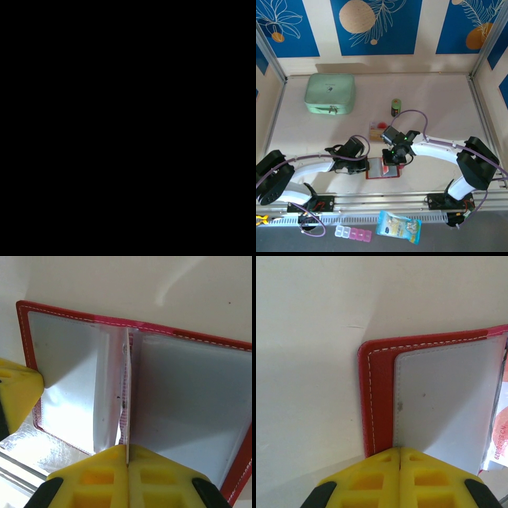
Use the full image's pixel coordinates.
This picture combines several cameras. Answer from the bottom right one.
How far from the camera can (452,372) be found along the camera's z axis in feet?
0.301

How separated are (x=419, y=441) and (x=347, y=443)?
3.6 cm

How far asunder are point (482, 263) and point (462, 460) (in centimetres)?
10.9

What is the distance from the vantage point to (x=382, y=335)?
7.2 centimetres

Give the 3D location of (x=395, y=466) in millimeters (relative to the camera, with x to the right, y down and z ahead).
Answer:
(5, 30, 72)

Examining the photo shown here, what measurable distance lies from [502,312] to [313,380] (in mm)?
93

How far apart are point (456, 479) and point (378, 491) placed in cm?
2.4

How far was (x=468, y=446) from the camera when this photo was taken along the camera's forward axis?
124 mm

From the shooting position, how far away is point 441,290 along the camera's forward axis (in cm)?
7.7

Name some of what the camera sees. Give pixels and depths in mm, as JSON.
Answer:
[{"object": "open card holder", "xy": [378, 392], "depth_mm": 77}]

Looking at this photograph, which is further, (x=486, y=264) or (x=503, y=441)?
(x=503, y=441)

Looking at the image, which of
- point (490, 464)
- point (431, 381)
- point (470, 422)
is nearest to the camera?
point (431, 381)

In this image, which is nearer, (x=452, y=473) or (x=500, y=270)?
(x=452, y=473)

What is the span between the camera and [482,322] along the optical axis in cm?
9.3

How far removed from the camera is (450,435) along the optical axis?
11.0cm

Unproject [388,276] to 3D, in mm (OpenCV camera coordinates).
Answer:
(2, -34, 66)

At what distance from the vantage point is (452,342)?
85mm

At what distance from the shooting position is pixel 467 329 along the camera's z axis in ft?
0.296
